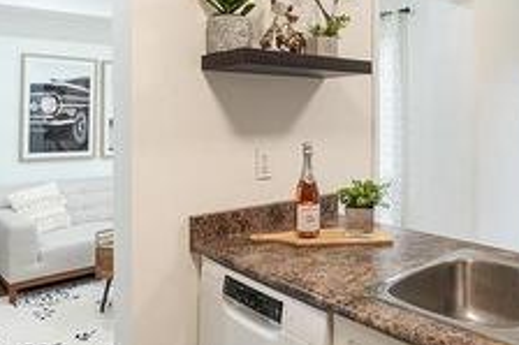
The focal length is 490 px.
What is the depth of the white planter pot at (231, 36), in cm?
161.8
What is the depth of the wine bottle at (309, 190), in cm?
166.4
